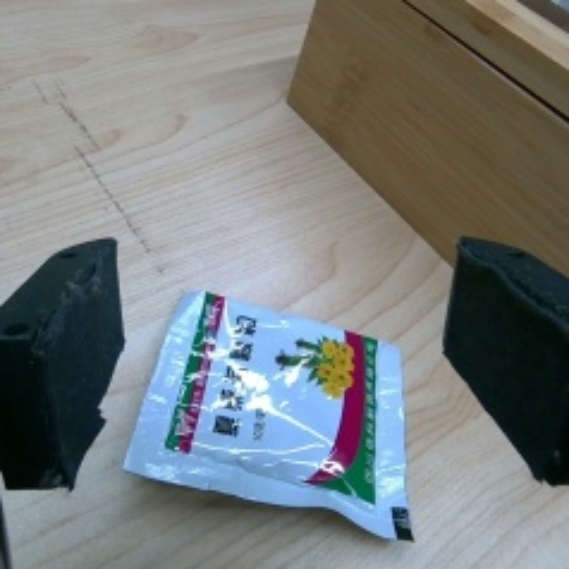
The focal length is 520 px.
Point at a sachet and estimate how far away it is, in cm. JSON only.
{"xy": [271, 414], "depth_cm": 15.7}
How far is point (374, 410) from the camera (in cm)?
16.8
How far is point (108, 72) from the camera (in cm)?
25.5
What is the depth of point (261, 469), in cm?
14.6
